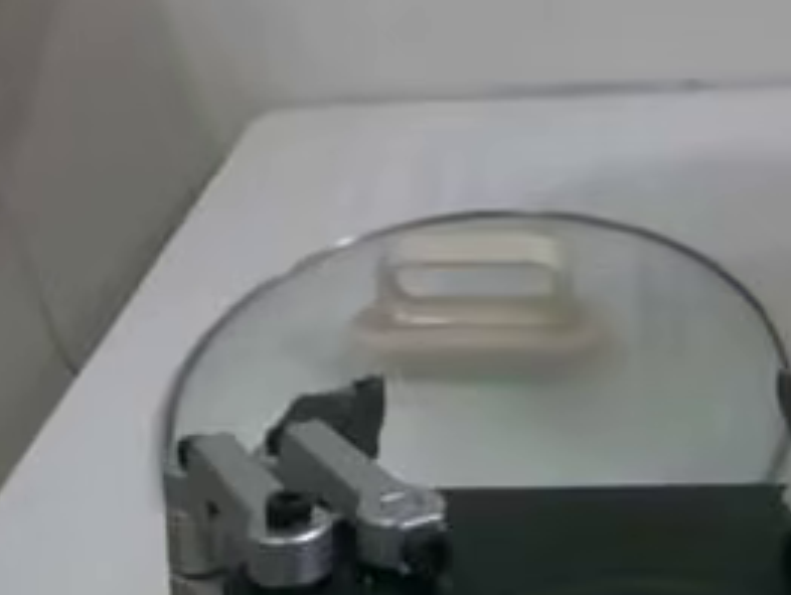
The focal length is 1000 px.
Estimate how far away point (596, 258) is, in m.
0.543
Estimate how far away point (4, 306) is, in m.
0.888
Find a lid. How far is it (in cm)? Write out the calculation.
Pixel: (575, 357)
Edges: (197, 348), (780, 348)
Size in the image = 780 - 197 = 583 px
Physical size ~ 28.2 cm
Distance = focal length * physical size / size in the image = 1000 * 28.2 / 583 = 48.4 cm
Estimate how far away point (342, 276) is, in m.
0.544
